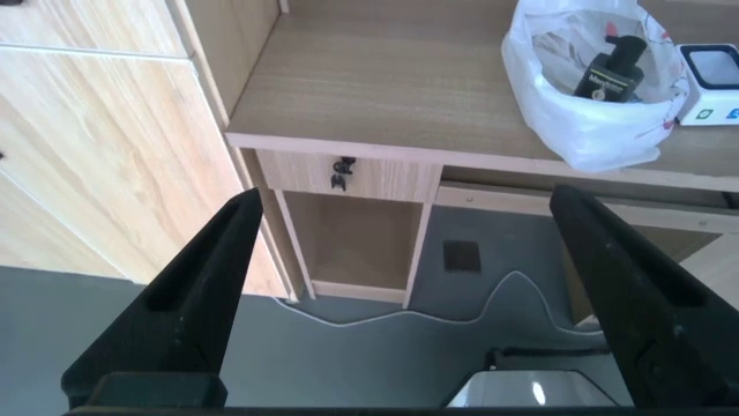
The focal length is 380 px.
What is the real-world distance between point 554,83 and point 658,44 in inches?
5.60

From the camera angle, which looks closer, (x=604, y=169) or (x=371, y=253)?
(x=604, y=169)

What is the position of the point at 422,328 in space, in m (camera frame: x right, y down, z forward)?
(0.150, 0.316, 1.105)

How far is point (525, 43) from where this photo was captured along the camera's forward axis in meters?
0.53

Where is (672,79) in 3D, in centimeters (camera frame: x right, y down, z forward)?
(40.9, -18.9, 51.5)

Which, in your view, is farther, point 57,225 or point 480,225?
point 480,225

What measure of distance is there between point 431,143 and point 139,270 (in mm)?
870

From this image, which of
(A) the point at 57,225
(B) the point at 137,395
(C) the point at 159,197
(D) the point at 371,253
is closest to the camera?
(B) the point at 137,395

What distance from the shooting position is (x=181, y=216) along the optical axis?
753 mm

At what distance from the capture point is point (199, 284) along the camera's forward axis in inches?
3.50

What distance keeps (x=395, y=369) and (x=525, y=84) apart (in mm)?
813

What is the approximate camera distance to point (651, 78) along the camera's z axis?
55.7cm

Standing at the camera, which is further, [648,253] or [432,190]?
[432,190]

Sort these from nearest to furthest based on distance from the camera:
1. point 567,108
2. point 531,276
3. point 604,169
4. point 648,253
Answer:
point 648,253 < point 567,108 < point 604,169 < point 531,276

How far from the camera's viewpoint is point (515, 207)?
0.64 meters

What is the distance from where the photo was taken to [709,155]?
0.54 metres

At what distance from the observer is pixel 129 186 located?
27.06 inches

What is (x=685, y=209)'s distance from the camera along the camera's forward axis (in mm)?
607

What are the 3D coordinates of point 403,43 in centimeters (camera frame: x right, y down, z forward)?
(6.0, -30.8, 67.1)

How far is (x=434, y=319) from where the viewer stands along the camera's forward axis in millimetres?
1118

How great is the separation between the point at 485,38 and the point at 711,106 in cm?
35.2

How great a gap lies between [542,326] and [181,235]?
3.228ft

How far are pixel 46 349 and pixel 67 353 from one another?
0.06 metres
